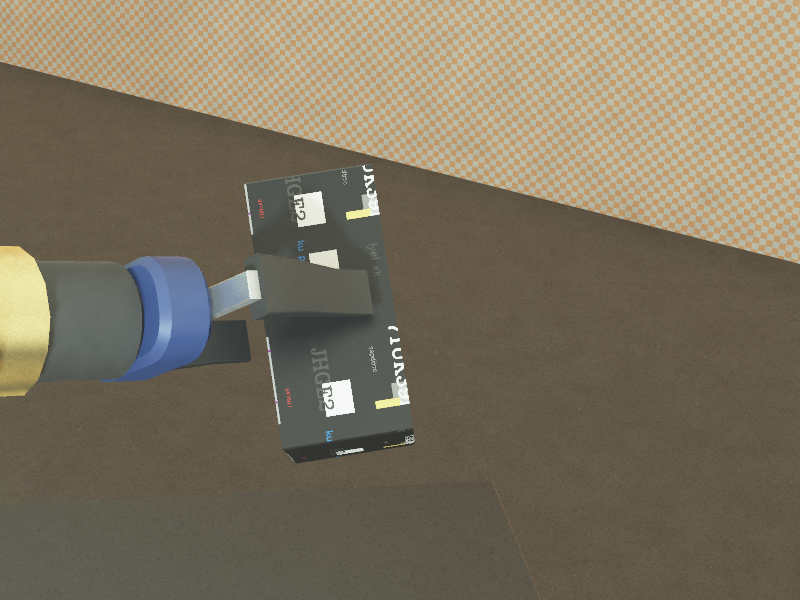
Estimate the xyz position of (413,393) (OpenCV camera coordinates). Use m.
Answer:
(0.022, 0.150, 2.673)

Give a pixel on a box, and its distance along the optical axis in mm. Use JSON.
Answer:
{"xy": [332, 356], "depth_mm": 769}

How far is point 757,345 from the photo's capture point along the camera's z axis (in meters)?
2.891

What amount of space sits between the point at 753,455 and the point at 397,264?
82.4 cm

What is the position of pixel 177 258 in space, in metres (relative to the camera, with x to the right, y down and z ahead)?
(-0.097, -0.018, 0.727)

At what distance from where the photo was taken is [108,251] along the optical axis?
3.077 metres

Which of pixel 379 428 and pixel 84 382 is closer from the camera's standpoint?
pixel 379 428

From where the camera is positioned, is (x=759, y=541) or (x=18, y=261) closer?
(x=18, y=261)

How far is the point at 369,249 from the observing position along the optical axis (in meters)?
0.778

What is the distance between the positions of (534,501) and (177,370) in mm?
647

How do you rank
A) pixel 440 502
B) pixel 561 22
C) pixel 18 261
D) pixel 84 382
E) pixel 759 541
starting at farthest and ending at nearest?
pixel 561 22
pixel 84 382
pixel 759 541
pixel 440 502
pixel 18 261

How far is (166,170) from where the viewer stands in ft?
11.273

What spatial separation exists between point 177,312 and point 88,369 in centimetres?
4.5

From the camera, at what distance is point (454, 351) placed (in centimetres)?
280.8

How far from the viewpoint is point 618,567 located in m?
2.280

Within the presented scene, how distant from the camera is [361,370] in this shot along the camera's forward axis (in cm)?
76.8

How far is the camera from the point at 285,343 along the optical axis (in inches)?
30.34
